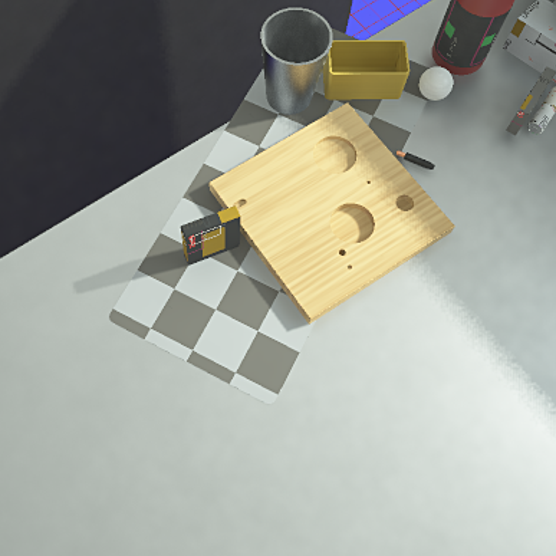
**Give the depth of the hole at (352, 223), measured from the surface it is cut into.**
0.012 metres.

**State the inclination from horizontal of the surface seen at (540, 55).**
90°.

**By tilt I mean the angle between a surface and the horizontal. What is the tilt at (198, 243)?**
90°.

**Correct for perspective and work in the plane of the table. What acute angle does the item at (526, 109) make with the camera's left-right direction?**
57°.

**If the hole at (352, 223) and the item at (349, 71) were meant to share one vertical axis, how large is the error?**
0.205 metres.

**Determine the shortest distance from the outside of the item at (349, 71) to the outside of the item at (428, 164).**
0.076 metres.

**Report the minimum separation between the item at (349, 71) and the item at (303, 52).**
0.011 metres.

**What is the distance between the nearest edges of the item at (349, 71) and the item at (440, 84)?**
0.019 metres.

